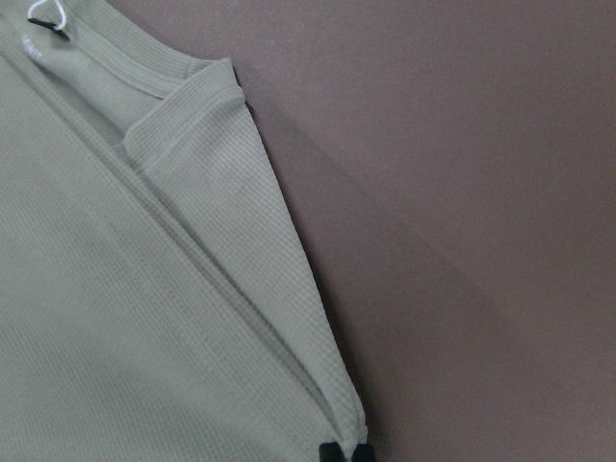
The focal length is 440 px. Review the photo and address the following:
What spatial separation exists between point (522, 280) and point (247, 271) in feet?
0.377

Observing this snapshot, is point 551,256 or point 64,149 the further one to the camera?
point 64,149

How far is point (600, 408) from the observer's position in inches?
6.94

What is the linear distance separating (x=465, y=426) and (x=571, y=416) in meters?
0.042

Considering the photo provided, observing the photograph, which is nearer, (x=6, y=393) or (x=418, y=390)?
(x=418, y=390)

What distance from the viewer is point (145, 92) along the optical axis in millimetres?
215

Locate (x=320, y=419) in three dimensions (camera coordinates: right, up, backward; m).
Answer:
(0.004, -0.071, -0.168)

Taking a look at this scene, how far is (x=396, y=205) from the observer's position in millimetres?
196

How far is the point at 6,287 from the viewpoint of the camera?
0.218 metres

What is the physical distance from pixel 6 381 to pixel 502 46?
0.908 ft

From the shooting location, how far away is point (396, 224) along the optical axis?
0.195m

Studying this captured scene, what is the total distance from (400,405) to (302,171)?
11.0 centimetres

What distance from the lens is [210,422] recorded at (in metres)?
0.184

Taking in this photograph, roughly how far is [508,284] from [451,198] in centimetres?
4.3

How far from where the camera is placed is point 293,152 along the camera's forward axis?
8.09 inches

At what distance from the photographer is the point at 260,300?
18.7 centimetres

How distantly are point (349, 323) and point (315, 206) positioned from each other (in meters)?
0.054

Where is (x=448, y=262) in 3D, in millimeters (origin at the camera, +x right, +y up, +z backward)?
(59, -14, -190)

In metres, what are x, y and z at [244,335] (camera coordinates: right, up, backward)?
(-0.027, -0.044, -0.185)

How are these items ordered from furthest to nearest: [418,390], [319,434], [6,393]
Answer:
[6,393] → [418,390] → [319,434]

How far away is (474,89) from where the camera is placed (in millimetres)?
196

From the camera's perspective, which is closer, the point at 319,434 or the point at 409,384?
the point at 319,434

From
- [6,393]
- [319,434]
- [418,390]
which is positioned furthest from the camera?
[6,393]
